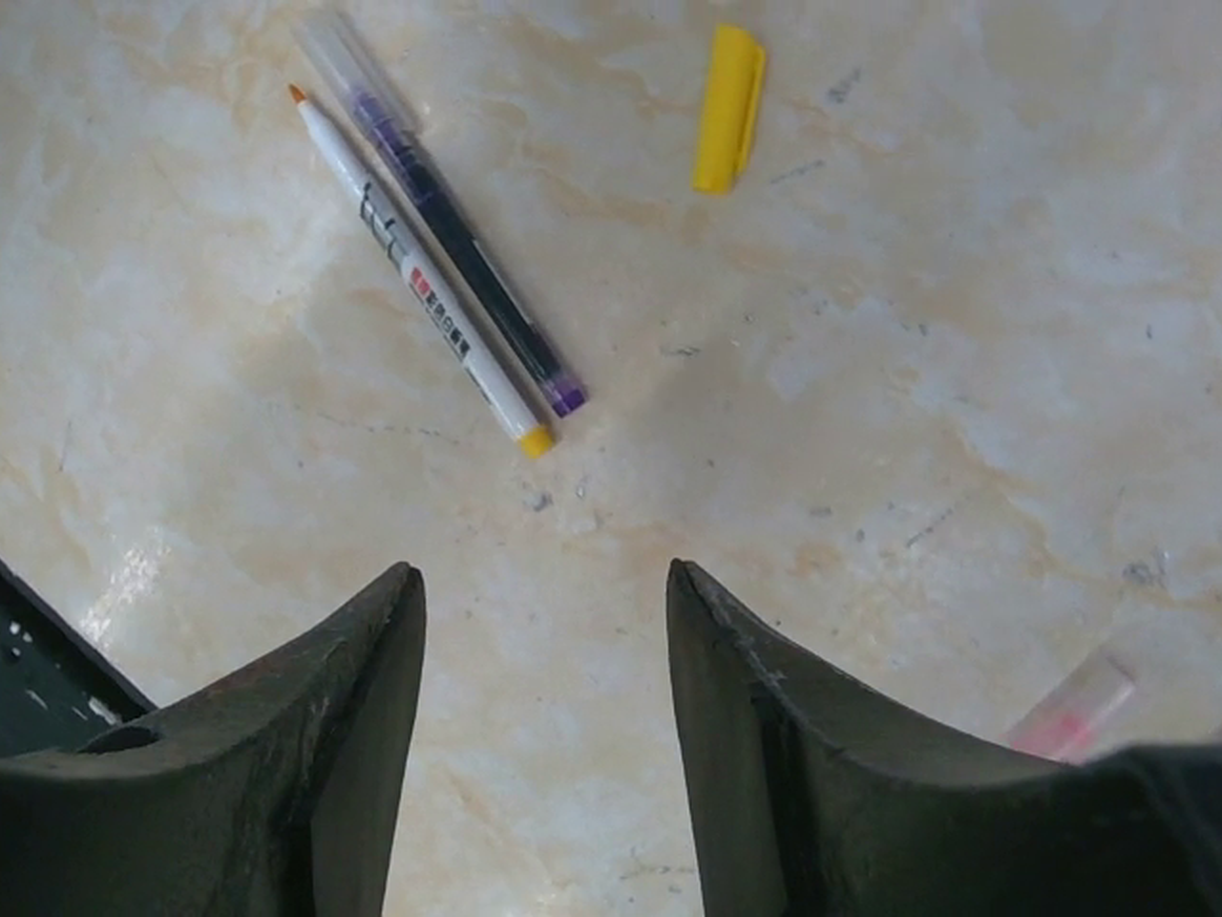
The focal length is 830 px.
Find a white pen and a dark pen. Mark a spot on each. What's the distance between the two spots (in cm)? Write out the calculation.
White pen: at (529, 434), depth ~ 24.7 cm
Dark pen: at (338, 56), depth ~ 24.7 cm
Gap in the image plane ~ 12.7 cm
Depth gap = 24.7 - 24.7 = 0.0 cm
Distance = sqrt(gap in the image plane**2 + depth gap**2) = sqrt(12.7**2 + 0.0**2) = 12.7 cm
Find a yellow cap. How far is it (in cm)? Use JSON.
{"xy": [737, 56], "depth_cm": 21.5}
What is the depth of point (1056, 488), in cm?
22.5
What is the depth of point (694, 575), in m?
0.133
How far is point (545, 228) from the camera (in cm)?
24.5
